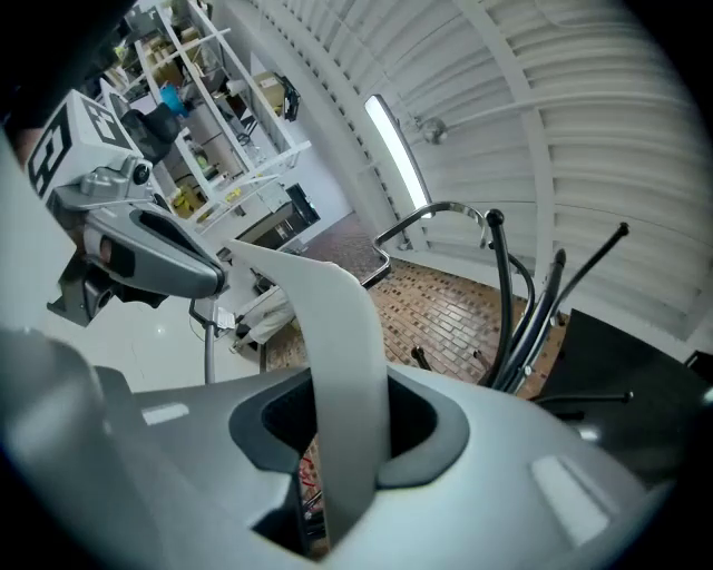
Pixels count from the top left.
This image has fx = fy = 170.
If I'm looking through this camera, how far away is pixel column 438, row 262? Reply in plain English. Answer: The range from the camera to pixel column 438, row 262 is 71.1 inches.
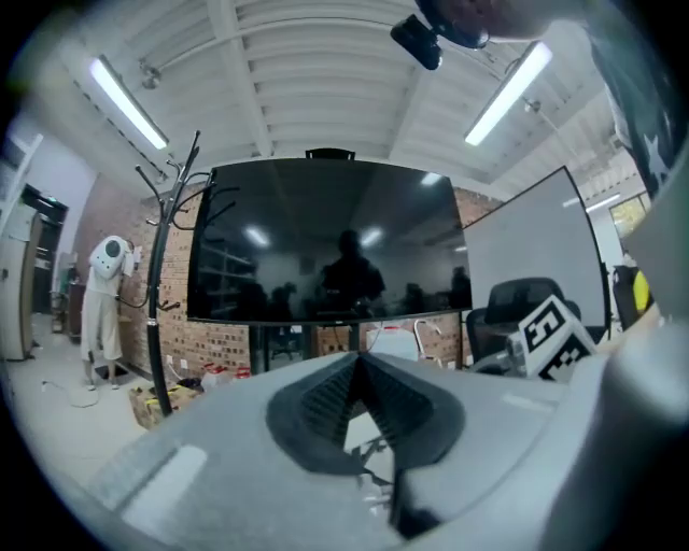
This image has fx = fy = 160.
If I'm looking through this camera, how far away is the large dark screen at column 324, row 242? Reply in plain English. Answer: The range from the camera to the large dark screen at column 324, row 242 is 21.3 inches.
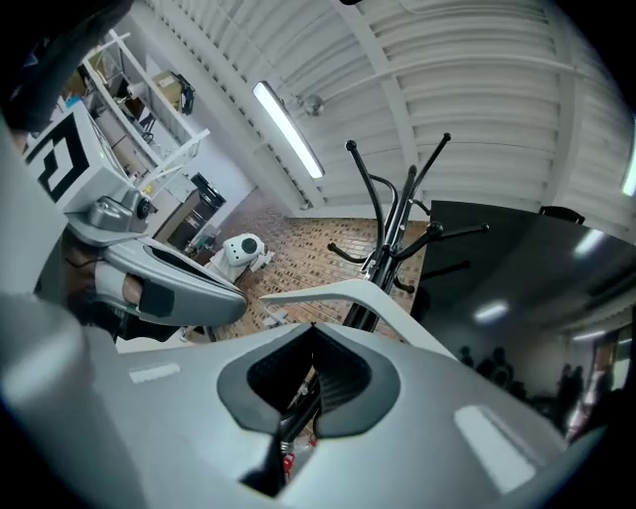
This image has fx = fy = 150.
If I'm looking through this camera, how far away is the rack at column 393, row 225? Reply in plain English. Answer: The range from the camera to the rack at column 393, row 225 is 11.2 inches.
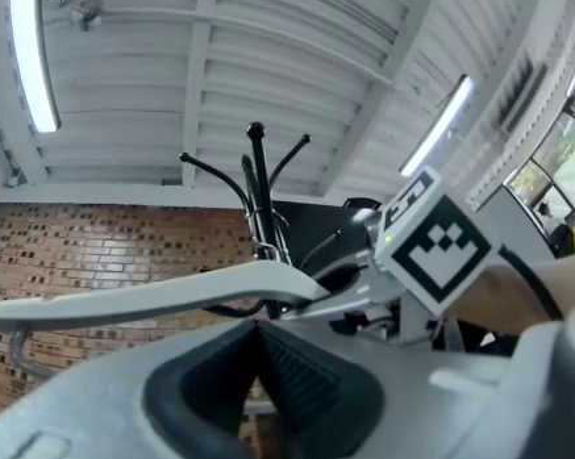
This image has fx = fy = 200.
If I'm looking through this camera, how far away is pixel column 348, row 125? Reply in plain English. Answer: The range from the camera to pixel column 348, row 125 is 68.5 inches.
